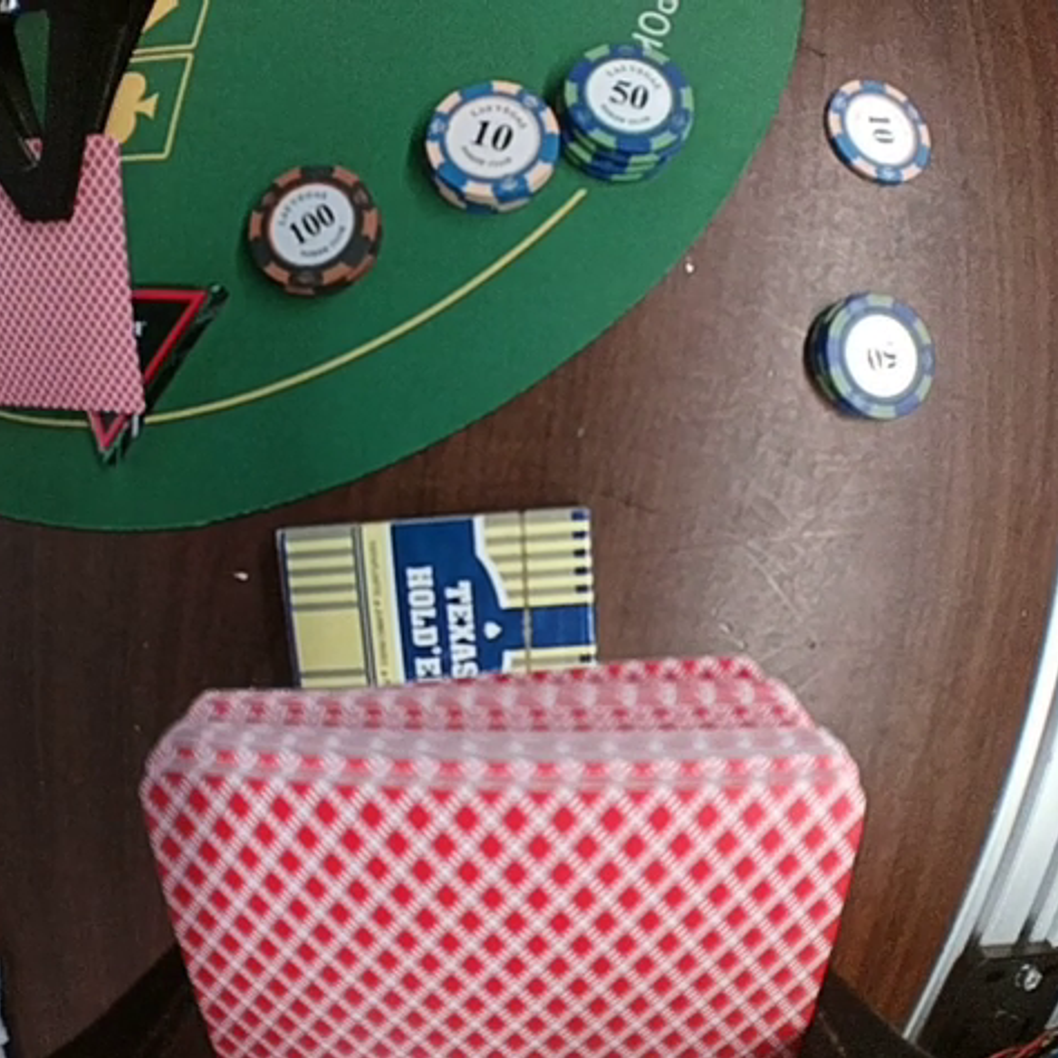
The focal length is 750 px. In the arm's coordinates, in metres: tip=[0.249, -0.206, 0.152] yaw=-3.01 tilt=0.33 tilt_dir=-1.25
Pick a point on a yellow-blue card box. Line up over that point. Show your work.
Yellow-blue card box: at (438, 594)
Spot straight below the gripper: (523, 682)
Offset right in the picture: about -0.024 m
Offset up in the picture: about 0.030 m
Picture right, in the arm's axes = (cos(yaw), sin(yaw)) = (cos(-3.01), sin(-3.01)) = (-0.991, -0.131)
Picture up, in the arm's axes = (-sin(yaw), cos(yaw)) = (0.131, -0.991)
Move = offset right * picture right + offset up * picture up = -0.024 * (-0.991, -0.131) + 0.030 * (0.131, -0.991) = (0.028, -0.027) m
Goal = tip + move = (0.249, -0.206) + (0.028, -0.027) = (0.277, -0.233) m
Distance to move = sqrt(0.028^2 + (-0.027)^2) = 0.039 m
Lined up before moving (within 0.02 m)? 0.039 >= 0.02, so no
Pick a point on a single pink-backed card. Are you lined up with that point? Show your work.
Single pink-backed card: at (32, 291)
Spot straight below the gripper: (523, 682)
Offset right in the picture: about -0.142 m
Offset up in the picture: about 0.121 m
Picture right, in the arm's axes = (cos(yaw), sin(yaw)) = (cos(-3.01), sin(-3.01)) = (-0.991, -0.131)
Picture up, in the arm's axes = (-sin(yaw), cos(yaw)) = (0.131, -0.991)
Move = offset right * picture right + offset up * picture up = -0.142 * (-0.991, -0.131) + 0.121 * (0.131, -0.991) = (0.157, -0.101) m
Goal = tip + move = (0.249, -0.206) + (0.157, -0.101) = (0.406, -0.307) m
Distance to move = sqrt(0.157^2 + (-0.101)^2) = 0.187 m
Lined up (within 0.02 m)? 0.187 >= 0.02, so no
